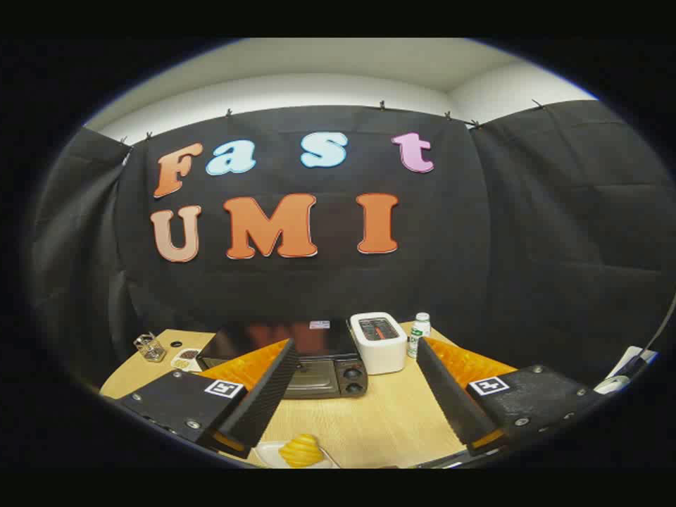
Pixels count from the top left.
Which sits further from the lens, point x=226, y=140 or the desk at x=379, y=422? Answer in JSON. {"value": "point x=226, y=140"}
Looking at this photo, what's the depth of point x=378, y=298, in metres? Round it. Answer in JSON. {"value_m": 0.98}
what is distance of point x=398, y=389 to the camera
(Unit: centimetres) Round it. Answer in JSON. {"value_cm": 52}
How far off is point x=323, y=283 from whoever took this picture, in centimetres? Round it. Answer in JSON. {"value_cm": 97}
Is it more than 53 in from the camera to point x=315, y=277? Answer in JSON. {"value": false}
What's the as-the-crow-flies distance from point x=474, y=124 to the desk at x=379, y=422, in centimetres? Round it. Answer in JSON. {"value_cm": 165}
